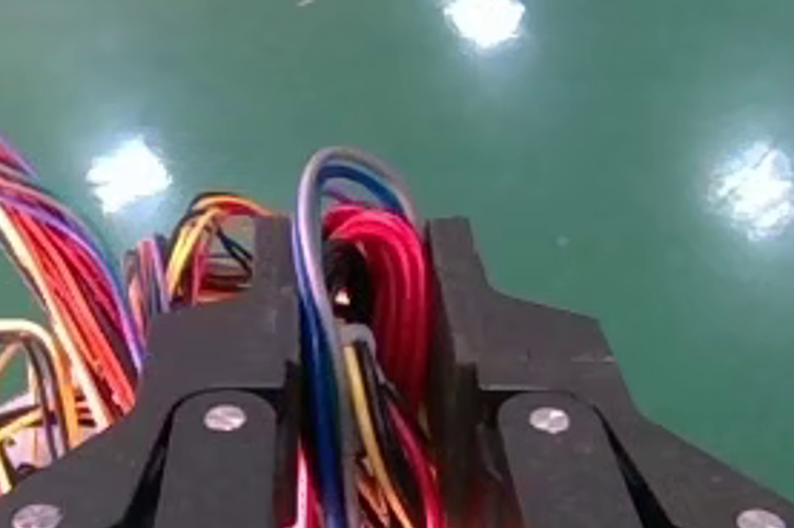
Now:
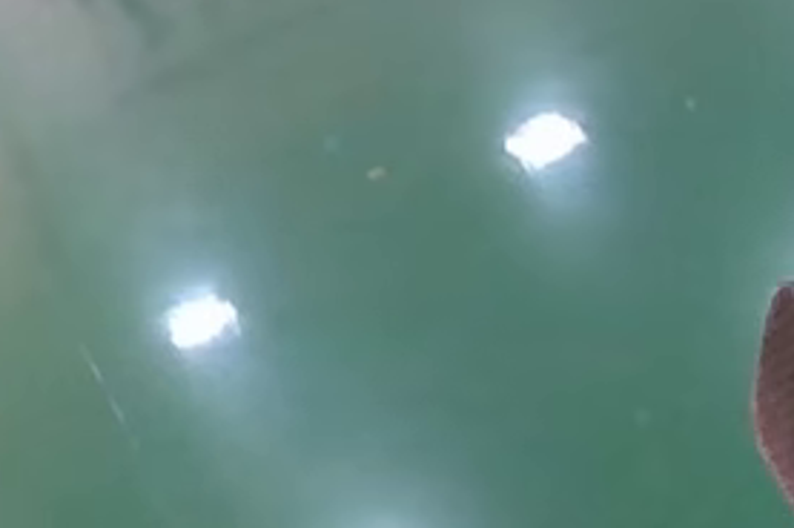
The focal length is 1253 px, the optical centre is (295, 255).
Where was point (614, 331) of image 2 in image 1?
[541, 177]
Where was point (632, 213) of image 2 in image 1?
[564, 64]
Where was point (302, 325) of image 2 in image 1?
[229, 166]
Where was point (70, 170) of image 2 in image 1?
out of view
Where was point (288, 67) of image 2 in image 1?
out of view
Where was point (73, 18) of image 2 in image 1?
out of view
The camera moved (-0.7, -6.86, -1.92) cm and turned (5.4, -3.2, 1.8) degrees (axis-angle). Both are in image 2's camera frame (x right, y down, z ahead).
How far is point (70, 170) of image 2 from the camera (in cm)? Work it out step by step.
Same point in image 1: out of view, so can't triangulate
Depth ≈ 295.9 cm
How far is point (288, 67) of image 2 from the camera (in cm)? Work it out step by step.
Same point in image 1: out of view, so can't triangulate
Depth ≈ 304.6 cm
